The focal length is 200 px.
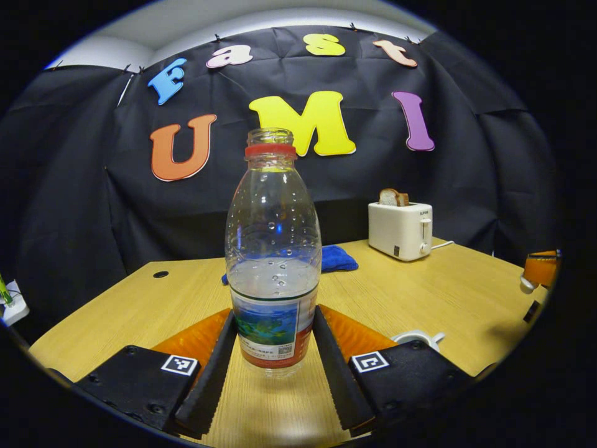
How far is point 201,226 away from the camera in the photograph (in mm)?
566

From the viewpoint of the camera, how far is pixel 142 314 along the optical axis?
239 millimetres

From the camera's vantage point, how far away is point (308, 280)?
0.095m

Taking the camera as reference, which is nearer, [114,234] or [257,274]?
[257,274]

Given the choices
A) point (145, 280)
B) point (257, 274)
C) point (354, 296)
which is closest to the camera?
point (257, 274)

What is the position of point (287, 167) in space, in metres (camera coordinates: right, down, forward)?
(-0.005, -0.032, 0.094)

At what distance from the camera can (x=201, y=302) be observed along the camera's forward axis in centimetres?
30.9

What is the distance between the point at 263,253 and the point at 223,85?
791 millimetres

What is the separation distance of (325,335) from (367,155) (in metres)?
0.585

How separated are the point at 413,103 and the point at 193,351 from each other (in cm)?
83.7

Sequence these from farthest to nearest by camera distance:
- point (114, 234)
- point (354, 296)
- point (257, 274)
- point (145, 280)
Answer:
1. point (114, 234)
2. point (145, 280)
3. point (354, 296)
4. point (257, 274)

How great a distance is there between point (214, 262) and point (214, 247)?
76 millimetres

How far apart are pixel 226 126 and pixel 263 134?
0.588 meters

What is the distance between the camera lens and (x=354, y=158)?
21.73 inches

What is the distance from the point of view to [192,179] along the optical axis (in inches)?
21.45

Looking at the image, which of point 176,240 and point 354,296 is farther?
point 176,240

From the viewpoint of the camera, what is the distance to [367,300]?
11.48 inches

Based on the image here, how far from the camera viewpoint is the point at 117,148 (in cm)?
48.4

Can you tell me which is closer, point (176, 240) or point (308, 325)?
point (308, 325)

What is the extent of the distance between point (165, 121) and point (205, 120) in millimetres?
188

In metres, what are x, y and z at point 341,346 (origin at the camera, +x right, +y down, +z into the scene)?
(0.023, 0.068, 0.078)

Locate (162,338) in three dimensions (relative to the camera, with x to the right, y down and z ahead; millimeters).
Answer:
(-191, 190, 191)

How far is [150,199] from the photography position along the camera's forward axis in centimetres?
53.3
